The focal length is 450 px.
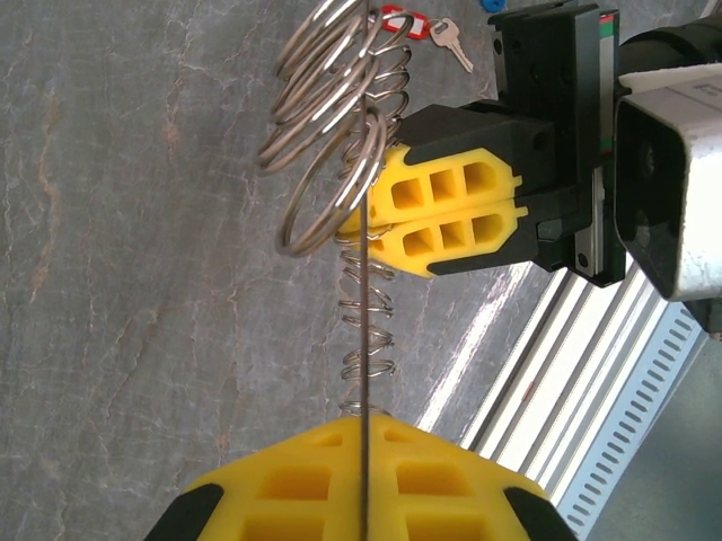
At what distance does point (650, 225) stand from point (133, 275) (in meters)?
0.378

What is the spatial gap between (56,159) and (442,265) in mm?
370

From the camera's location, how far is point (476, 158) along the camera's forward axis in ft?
0.464

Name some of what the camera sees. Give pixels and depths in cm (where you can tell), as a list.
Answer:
- red tag (399, 20)
- thin metal strip (363, 338)
- grey counter (135, 283): 38.1 cm

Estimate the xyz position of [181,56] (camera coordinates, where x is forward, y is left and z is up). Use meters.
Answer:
(0.383, 0.152, 0.187)

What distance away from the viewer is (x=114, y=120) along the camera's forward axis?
37.9 centimetres

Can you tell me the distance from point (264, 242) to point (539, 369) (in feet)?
0.902

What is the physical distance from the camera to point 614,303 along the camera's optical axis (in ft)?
1.345

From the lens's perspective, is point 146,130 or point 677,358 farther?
point 677,358

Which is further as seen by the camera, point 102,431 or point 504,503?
point 102,431

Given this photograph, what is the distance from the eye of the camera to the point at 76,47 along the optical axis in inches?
14.84

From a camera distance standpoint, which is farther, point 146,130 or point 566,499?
point 566,499

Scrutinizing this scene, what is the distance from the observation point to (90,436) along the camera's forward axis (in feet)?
1.243

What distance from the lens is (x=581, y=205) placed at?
0.150 m

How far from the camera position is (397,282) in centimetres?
39.5

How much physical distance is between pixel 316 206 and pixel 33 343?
269 millimetres

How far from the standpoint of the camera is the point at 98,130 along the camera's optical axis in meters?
0.378

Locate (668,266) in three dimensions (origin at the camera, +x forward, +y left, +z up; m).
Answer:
(0.108, -0.077, 0.001)
